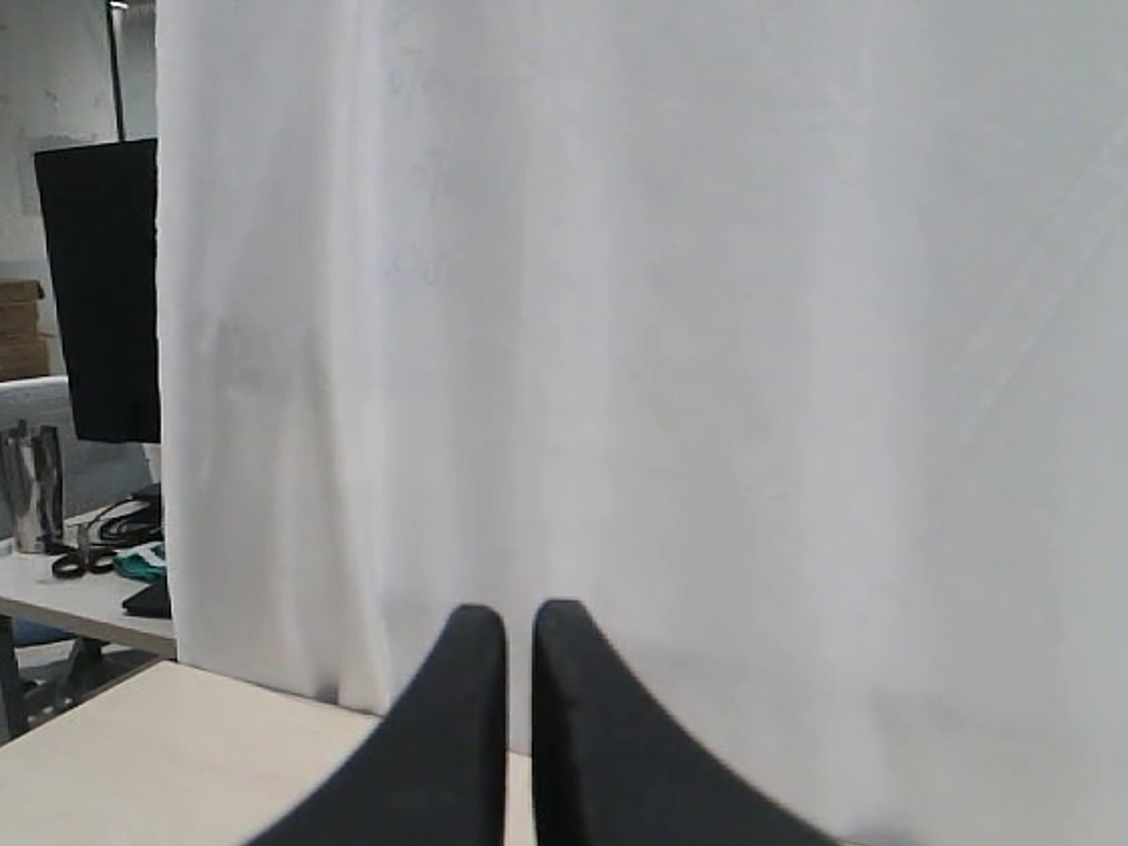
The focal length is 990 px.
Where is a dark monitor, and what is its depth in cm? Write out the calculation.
Position in the image: (101, 186)
Opposite edges: (95, 146), (99, 440)
Size in pixels = √((99 - 95)² + (440 - 146)²) = 294 px
Actual size ≈ 38.7 cm
Depth = focal length × actual size / size in pixels = 990 × 38.7 / 294 = 130.3 cm
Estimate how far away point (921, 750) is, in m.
0.689
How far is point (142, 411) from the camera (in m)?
1.315
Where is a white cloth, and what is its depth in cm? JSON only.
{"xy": [695, 317], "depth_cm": 70.7}
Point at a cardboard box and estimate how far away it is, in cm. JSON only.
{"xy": [3, 323], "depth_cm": 508.0}
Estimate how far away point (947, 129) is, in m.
0.610
